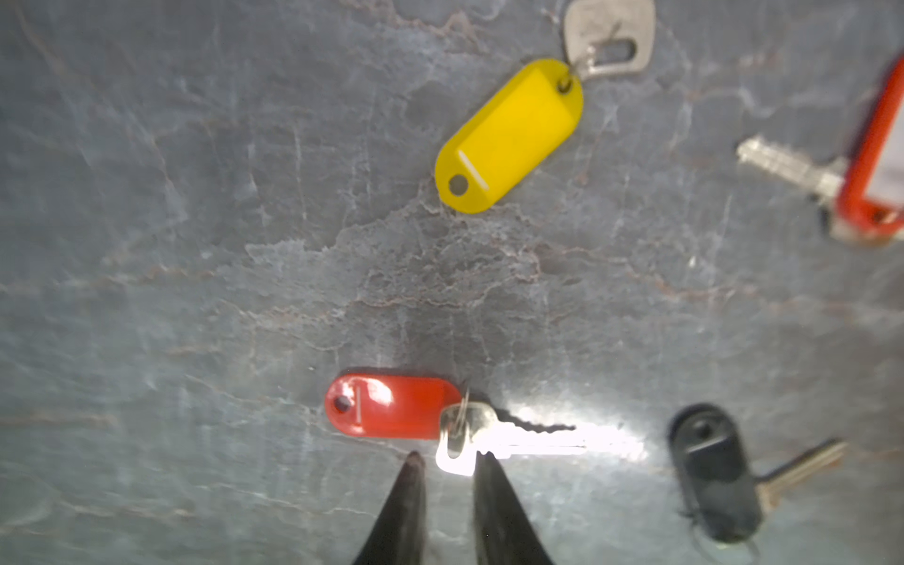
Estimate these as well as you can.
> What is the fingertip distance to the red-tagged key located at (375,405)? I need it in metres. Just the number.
0.033
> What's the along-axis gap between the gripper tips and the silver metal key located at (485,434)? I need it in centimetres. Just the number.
1.5
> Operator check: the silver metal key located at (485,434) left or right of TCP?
right
